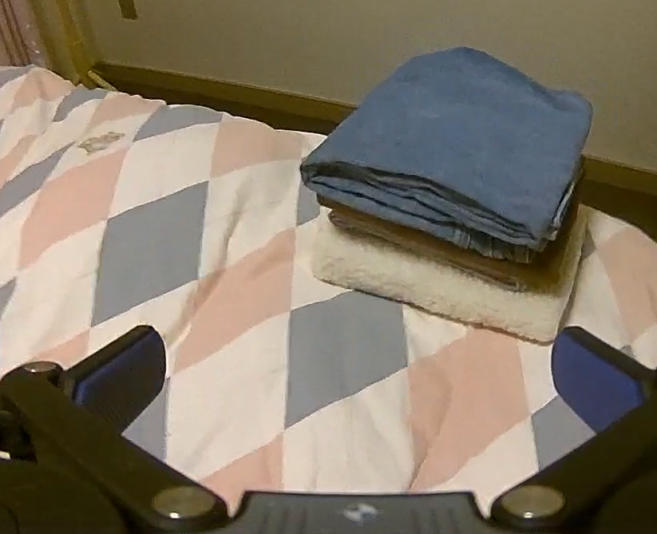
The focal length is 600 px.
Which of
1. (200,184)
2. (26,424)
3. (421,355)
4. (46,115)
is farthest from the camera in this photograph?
(46,115)

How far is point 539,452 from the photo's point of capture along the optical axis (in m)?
0.48

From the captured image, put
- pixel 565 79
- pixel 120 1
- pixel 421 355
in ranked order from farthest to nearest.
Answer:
pixel 120 1 > pixel 565 79 > pixel 421 355

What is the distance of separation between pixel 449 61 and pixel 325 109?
1.29 m

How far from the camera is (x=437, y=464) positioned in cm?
51.3

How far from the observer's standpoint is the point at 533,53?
1.44m

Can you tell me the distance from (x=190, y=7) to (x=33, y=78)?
95.4 cm

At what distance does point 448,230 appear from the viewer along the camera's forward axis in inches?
20.79

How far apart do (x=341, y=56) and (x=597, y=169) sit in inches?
33.17

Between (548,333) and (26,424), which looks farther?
(548,333)

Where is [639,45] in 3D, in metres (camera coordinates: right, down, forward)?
(0.786, -0.541, 1.276)

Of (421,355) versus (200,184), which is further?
(200,184)

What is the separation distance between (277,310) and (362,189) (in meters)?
0.18

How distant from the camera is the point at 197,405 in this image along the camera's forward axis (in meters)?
0.57

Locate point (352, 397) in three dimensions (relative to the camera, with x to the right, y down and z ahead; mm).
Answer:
(22, 124, 559)

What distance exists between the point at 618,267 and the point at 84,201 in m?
0.66

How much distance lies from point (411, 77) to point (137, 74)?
1879 millimetres

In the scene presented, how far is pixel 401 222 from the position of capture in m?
0.54

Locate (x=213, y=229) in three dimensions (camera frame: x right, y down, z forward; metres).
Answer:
(-0.142, -0.045, 0.724)

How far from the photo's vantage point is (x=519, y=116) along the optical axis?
0.58m

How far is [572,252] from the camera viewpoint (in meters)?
0.60

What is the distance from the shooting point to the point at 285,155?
0.81 meters

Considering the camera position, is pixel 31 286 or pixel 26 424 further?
pixel 31 286
